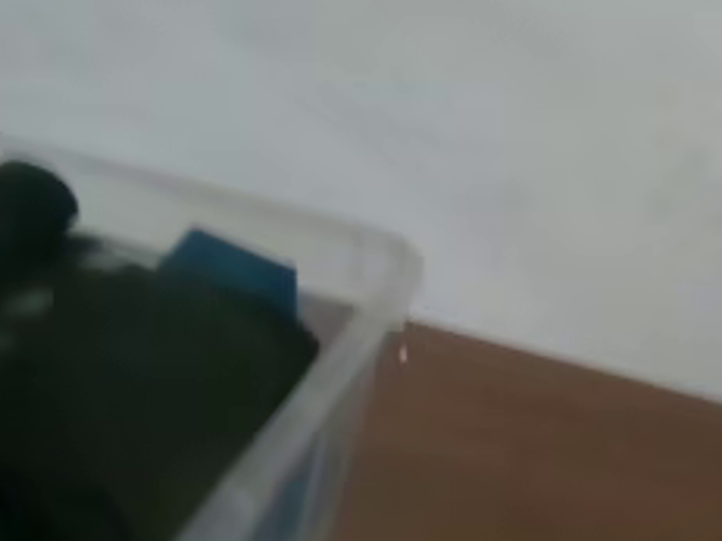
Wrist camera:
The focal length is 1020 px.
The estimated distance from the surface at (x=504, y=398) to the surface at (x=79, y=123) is 33.4 centimeters.
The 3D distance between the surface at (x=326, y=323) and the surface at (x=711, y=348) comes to 30.0 centimeters.
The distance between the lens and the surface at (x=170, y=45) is 64.9 centimeters.
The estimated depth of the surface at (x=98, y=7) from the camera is 65.4 centimeters.
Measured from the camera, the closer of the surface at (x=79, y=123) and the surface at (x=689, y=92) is the surface at (x=689, y=92).
